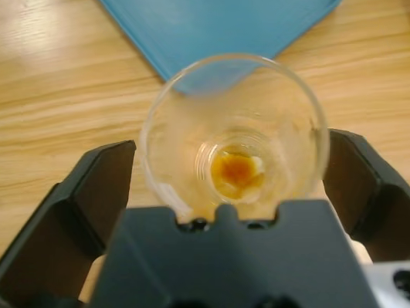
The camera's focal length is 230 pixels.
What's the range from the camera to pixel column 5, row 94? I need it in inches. 8.7 in
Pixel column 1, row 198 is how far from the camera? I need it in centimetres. 19.9 cm
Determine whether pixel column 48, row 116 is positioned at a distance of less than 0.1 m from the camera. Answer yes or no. no
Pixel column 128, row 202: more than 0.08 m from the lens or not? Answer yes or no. yes
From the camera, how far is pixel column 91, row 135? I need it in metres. 0.196 m
